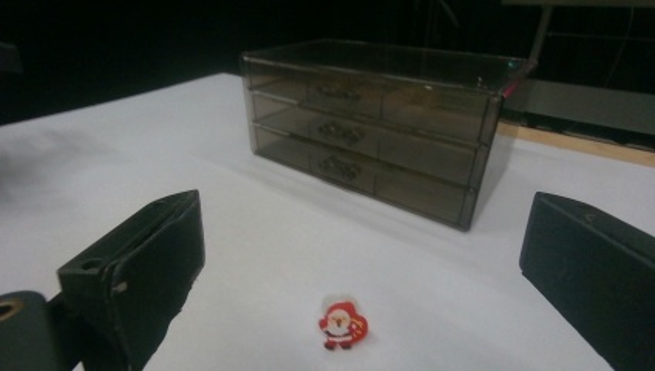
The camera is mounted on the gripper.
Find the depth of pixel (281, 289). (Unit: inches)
Depth: 8.2 in.
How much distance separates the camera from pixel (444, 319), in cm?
18.8 cm.
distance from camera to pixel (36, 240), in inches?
Roughly 9.8 in.
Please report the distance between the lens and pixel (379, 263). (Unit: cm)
Estimated at 22.6 cm.
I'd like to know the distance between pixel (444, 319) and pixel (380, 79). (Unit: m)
Just about 0.163 m.
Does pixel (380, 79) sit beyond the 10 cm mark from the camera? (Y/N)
Y.
